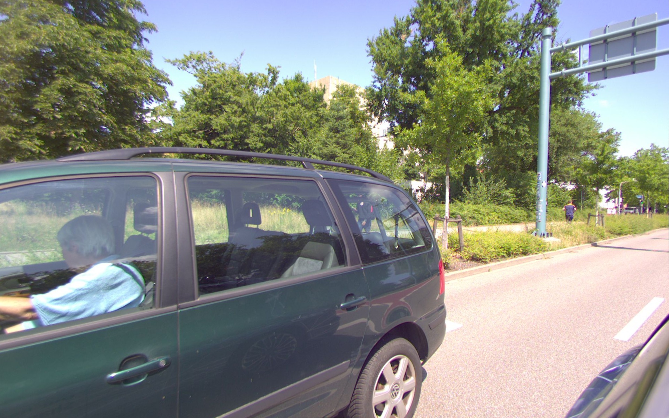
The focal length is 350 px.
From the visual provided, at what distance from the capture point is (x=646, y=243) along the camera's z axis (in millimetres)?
14544

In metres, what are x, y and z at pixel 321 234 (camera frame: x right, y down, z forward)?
(-0.10, 0.31, 3.74)

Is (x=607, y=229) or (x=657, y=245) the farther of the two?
(x=607, y=229)

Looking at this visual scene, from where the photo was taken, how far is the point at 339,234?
372 centimetres

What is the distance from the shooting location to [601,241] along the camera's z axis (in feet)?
46.9

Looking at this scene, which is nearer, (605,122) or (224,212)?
(224,212)

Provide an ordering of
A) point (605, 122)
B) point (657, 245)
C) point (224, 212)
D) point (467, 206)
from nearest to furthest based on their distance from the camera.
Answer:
point (224, 212), point (657, 245), point (467, 206), point (605, 122)

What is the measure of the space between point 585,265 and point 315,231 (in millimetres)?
8466

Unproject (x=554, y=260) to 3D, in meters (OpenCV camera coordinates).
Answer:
(6.35, 1.50, 9.80)

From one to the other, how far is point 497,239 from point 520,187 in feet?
68.4

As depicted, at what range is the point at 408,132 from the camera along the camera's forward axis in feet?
28.1

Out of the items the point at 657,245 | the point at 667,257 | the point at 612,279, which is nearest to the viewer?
the point at 612,279

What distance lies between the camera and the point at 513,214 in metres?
23.7

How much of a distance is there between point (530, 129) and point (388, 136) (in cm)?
1914

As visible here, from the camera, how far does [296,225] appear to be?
7.41 feet

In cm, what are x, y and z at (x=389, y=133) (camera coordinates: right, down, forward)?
(155, -182, 911)

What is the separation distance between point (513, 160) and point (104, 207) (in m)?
40.2

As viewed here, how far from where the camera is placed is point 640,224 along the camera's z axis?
19.4 metres

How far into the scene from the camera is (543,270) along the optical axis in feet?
26.8

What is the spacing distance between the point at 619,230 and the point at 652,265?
35.4ft

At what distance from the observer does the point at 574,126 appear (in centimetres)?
3227

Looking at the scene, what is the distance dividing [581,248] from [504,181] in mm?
12140

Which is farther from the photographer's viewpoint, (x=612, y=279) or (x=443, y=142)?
(x=443, y=142)
